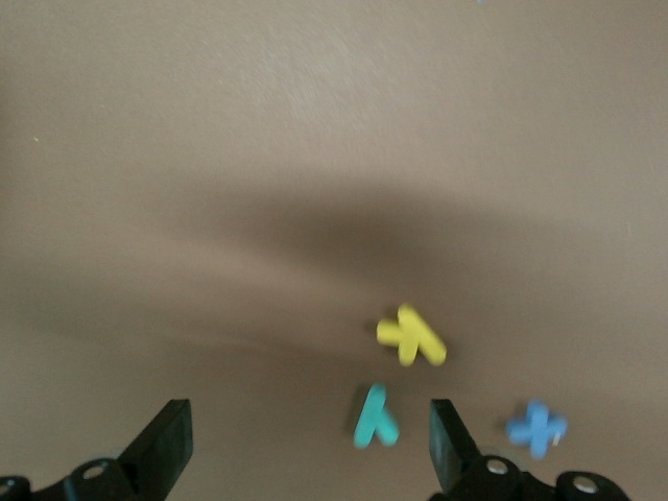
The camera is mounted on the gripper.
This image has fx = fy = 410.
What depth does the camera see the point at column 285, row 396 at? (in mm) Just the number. 219
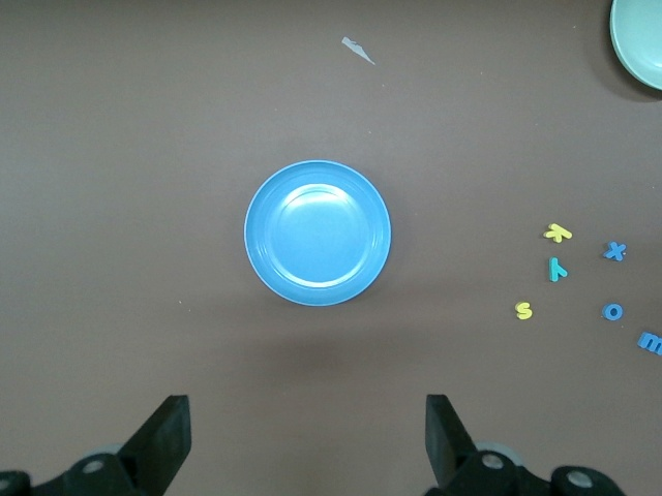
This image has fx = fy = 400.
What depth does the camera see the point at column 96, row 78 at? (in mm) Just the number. 542
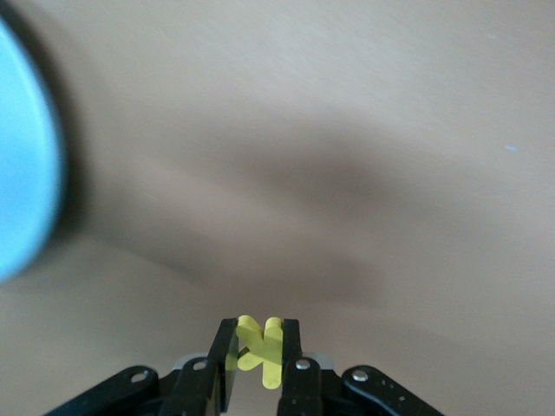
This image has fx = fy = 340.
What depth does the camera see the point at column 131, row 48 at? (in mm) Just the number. 180
